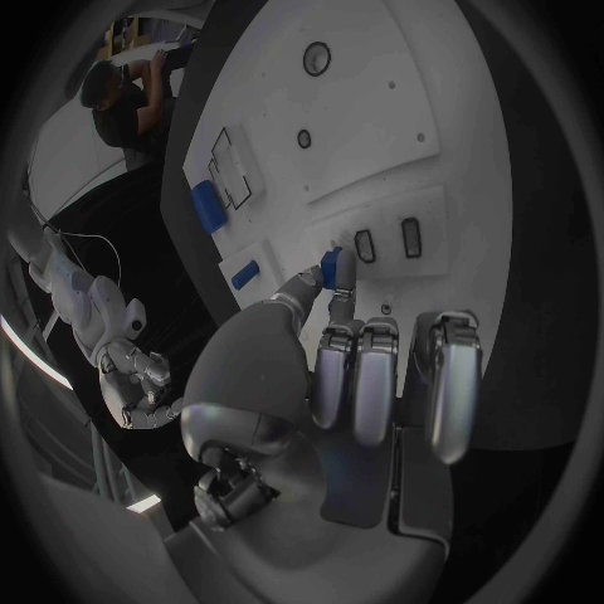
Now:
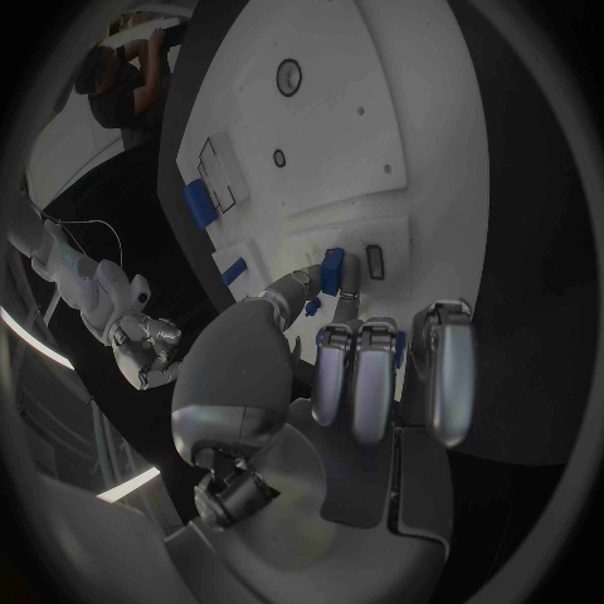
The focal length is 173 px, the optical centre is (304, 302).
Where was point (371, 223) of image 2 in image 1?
[406, 195]
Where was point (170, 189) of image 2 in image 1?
[175, 201]
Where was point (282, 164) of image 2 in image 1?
[307, 144]
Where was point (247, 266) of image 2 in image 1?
[259, 268]
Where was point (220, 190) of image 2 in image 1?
[233, 186]
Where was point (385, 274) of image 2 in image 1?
[422, 251]
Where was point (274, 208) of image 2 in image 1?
[294, 197]
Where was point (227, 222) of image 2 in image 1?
[237, 223]
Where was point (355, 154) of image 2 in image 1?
[388, 125]
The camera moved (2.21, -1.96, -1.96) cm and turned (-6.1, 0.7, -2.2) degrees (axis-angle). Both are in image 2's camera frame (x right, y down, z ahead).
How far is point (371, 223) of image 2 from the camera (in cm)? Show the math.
In image 1: (406, 195)
Lens distortion: too large to triangulate
Estimated depth: about 10.6 cm
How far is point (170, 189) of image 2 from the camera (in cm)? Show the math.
In image 1: (175, 201)
Lens distortion: too large to triangulate
Estimated depth: about 34.1 cm
